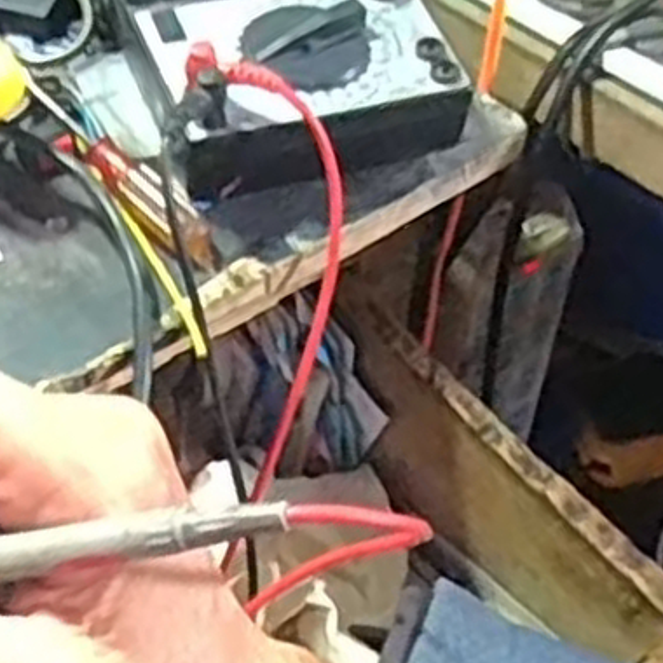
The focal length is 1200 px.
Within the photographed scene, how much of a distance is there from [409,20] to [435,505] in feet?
0.670

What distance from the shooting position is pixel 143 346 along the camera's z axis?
37.4 centimetres

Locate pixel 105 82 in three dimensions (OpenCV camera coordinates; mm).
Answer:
(-87, -96, 453)

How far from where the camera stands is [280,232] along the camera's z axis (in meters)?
0.417

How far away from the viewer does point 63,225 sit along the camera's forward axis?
0.408 m

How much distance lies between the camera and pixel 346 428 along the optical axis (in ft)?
1.725

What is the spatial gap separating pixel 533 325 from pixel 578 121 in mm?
153

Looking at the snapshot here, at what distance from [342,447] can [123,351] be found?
17.5cm

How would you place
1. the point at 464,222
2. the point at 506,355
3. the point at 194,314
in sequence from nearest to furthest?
the point at 194,314 → the point at 464,222 → the point at 506,355

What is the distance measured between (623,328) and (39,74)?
50.1cm

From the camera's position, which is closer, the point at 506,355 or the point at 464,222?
the point at 464,222

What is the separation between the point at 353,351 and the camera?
502 millimetres

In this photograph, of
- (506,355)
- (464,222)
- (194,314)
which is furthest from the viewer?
(506,355)

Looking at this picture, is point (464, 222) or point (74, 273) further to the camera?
point (464, 222)

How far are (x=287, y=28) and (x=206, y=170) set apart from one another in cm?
6.2

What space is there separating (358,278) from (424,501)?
100mm

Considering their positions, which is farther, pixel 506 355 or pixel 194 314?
pixel 506 355

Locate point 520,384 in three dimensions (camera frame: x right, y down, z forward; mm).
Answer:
(101, 28, 656)

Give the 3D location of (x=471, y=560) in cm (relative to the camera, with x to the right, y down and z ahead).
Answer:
(5.8, 9.4, 51.2)

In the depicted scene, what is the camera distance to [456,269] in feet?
1.852

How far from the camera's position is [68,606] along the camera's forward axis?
269 mm

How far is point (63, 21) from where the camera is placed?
1.546 feet

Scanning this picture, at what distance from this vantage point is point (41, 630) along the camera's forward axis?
263 millimetres
